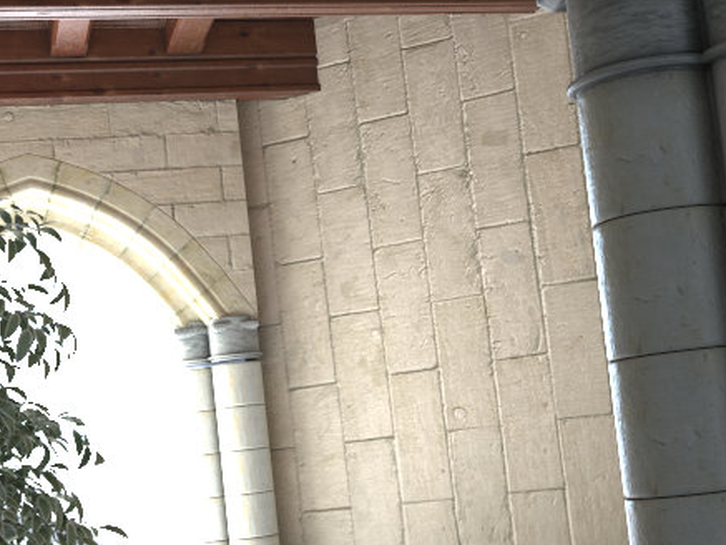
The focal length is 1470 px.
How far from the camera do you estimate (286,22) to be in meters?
8.07

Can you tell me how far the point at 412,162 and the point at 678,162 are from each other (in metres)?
5.41

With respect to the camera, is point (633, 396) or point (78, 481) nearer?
point (633, 396)

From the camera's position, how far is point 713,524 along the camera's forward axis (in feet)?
7.53

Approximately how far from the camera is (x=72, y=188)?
25.7 ft

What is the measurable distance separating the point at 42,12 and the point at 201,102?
5.83 ft

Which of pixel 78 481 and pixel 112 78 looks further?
pixel 78 481

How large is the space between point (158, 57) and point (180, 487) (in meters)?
3.02

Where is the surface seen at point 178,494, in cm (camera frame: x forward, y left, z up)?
(956, 118, -143)

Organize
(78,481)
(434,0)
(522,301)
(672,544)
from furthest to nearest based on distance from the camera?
(78,481), (522,301), (434,0), (672,544)

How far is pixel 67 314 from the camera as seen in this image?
9564mm

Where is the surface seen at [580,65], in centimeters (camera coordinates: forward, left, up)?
(248, -37, 35)

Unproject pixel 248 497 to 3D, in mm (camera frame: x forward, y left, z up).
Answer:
(7758, 600, -1184)

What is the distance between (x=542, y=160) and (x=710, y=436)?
16.9 feet

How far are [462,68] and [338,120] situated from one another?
780mm

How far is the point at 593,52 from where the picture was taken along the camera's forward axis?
2445 mm

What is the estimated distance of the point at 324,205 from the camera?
802cm

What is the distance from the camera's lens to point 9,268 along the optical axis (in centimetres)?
952

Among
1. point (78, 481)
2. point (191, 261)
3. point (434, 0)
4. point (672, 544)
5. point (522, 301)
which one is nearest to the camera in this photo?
point (672, 544)

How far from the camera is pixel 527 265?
7.38 metres

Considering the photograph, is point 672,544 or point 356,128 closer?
point 672,544

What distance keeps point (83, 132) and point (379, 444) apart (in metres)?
2.24

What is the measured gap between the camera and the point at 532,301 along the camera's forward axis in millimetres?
7359
